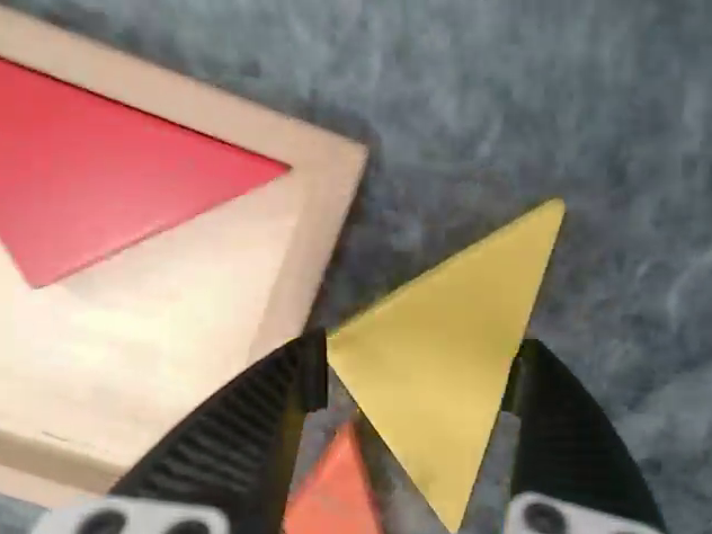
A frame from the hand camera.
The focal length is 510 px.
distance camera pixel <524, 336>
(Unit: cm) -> Around 13.3 cm
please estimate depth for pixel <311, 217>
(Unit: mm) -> Around 118 mm
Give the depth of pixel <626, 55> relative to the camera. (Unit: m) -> Around 0.116 m
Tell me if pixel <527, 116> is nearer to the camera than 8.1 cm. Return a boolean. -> False
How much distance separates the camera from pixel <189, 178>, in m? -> Around 0.114 m
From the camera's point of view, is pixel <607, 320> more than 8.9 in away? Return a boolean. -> False
